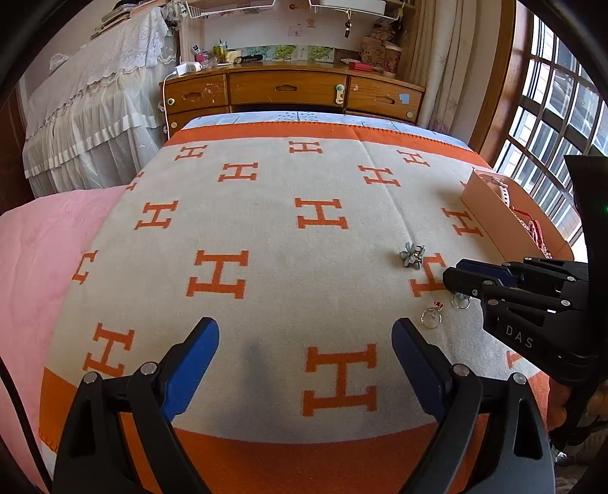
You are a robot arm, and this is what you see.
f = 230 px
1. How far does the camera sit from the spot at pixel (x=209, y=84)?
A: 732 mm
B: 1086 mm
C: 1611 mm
A: 732 mm
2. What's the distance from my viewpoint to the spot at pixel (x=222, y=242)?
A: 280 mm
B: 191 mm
B: 191 mm
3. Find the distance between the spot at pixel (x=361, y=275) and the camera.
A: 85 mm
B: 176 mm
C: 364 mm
B: 176 mm
